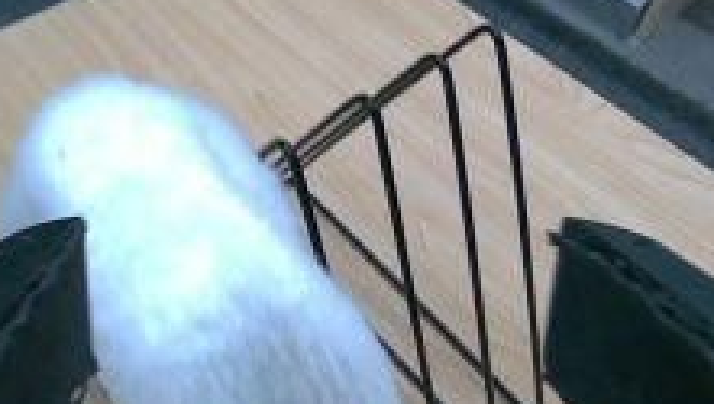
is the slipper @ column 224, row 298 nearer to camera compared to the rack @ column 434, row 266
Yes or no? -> Yes
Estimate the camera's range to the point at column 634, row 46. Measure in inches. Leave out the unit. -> 58
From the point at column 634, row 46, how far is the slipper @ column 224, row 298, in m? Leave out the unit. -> 1.45
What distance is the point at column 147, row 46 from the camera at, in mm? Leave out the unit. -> 476
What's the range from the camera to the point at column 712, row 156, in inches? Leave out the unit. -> 53
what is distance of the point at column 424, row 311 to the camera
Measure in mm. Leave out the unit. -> 377
